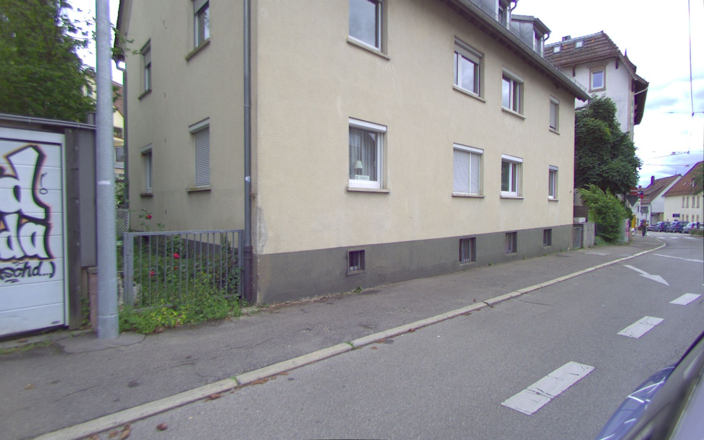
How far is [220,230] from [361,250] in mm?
3042

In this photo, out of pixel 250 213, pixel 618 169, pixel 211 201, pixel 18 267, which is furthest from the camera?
pixel 618 169

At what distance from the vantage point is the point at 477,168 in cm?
1110

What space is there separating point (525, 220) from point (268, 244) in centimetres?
1054

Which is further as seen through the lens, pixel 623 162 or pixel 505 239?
pixel 623 162

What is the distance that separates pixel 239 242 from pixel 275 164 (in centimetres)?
140

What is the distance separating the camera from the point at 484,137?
36.5 ft

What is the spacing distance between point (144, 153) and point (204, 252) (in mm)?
6616

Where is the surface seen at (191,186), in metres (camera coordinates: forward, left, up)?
(8.23, 3.53, 0.64)

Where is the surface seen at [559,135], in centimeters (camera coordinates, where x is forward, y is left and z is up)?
(1575, -920, 335)

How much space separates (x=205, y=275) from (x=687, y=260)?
1648 centimetres

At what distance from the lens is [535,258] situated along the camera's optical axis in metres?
13.3

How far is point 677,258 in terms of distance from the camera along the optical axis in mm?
14044

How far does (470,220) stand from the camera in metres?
10.7

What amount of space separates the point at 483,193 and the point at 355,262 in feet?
17.4

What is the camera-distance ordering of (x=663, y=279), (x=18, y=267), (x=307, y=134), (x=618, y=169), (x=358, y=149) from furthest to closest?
(x=618, y=169), (x=663, y=279), (x=358, y=149), (x=307, y=134), (x=18, y=267)

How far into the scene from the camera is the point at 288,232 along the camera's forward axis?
20.8ft

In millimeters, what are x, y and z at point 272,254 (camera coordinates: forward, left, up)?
(6113, 1251, -627)

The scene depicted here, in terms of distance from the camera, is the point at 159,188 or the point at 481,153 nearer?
the point at 159,188

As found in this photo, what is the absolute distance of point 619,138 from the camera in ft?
78.3

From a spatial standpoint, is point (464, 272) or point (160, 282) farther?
point (464, 272)

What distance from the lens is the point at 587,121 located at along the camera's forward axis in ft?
76.9

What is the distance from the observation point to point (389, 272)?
321 inches
